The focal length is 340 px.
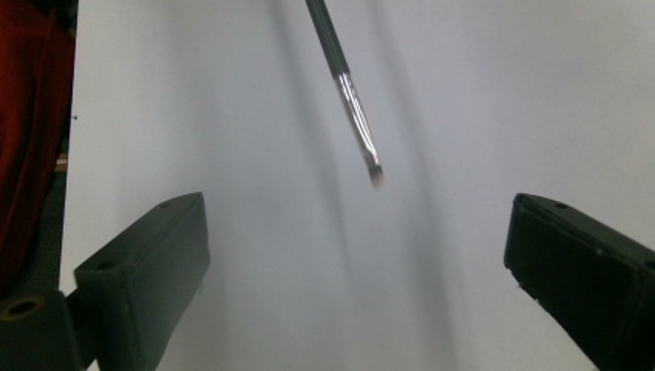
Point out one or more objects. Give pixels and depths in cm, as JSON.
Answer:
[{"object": "brush", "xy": [356, 116], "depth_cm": 15.6}]

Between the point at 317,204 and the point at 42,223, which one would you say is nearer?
the point at 317,204

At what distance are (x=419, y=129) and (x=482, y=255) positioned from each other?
62 millimetres

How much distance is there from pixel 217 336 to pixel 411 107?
134 millimetres

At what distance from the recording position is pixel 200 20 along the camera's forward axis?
0.547ft

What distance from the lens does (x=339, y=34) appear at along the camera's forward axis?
0.533 ft

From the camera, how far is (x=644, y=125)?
149 mm

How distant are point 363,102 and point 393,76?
1.9cm

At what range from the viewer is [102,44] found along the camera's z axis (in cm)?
16.7

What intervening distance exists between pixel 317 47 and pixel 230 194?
0.081 m

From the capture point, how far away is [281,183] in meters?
0.153

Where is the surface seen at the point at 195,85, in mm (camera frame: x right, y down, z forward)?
(-64, -48, 162)

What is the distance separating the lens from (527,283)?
0.086 m

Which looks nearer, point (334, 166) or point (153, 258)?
point (153, 258)

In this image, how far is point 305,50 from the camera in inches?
6.38

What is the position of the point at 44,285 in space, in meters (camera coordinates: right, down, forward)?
(-0.180, 0.064, 0.212)

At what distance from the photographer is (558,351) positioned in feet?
0.449

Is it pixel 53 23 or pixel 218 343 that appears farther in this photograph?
pixel 53 23
